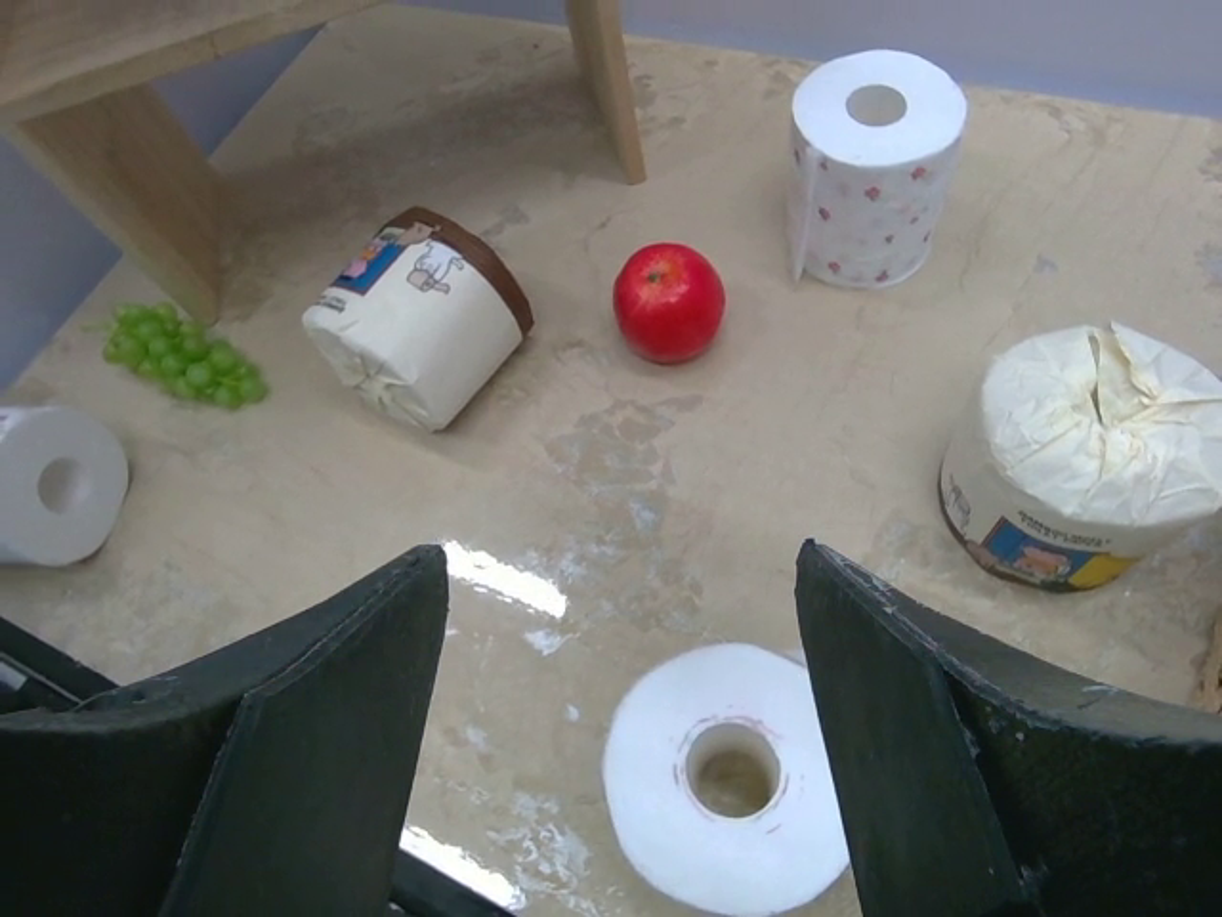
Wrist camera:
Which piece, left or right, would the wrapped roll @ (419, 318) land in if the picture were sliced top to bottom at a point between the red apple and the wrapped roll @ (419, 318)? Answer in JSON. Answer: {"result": "left"}
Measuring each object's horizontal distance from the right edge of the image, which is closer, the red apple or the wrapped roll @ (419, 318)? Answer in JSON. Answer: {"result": "the red apple"}
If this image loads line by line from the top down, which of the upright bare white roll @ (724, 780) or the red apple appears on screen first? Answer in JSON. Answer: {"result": "the red apple"}
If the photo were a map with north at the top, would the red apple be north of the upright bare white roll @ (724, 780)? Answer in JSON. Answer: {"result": "yes"}
